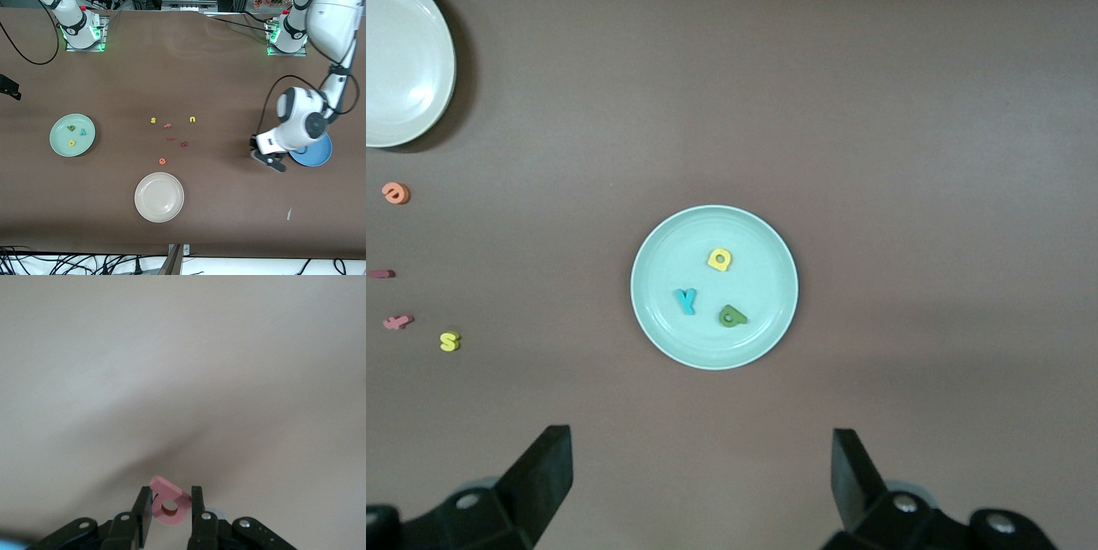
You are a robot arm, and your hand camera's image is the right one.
Input: How deep is the green plate at pixel (651, 247) relative to the fingertips, in the gripper's pointing direction? In inches, please.
Output: It's 14.7 inches.
Input: How far is the green plate at pixel (651, 247) from the tool's pointing line, up or down, in the wrist camera image? In inches, please.
Output: 2.1 inches up.
Input: Is the gripper currently to the right of the green plate at pixel (651, 247), so that it must move left? Yes or no?
Output: Yes.
